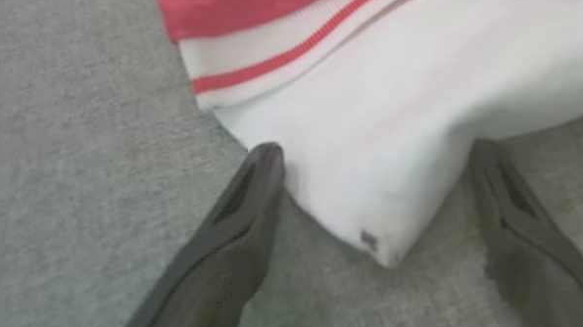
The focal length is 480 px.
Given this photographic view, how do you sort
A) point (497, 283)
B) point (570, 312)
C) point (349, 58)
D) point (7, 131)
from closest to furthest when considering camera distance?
point (570, 312)
point (497, 283)
point (349, 58)
point (7, 131)

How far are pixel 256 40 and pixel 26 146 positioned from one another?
65 millimetres

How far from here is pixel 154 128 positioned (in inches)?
4.91

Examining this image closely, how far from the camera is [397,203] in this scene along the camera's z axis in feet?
0.291

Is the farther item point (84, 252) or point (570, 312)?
point (84, 252)

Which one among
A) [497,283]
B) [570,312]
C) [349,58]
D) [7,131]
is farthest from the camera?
[7,131]

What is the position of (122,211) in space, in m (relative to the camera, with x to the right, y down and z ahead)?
(-0.036, 0.010, 0.113)

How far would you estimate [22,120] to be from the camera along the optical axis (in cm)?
13.9

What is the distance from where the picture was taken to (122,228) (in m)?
0.111

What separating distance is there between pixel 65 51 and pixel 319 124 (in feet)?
0.293

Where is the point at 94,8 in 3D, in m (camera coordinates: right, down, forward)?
(-0.062, -0.050, 0.161)

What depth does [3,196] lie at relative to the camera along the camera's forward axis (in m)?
0.126

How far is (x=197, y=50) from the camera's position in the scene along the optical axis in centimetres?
11.7

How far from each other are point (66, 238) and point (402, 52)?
8.4cm

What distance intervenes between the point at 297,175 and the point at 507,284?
46mm

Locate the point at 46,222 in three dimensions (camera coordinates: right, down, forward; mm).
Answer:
(-54, 13, 118)

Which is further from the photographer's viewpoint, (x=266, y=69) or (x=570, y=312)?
(x=266, y=69)

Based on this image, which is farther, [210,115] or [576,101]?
[210,115]

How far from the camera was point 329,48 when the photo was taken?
0.112 m

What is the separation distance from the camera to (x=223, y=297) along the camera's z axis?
0.251ft

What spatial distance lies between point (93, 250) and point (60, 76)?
0.196ft

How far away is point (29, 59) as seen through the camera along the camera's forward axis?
153 mm
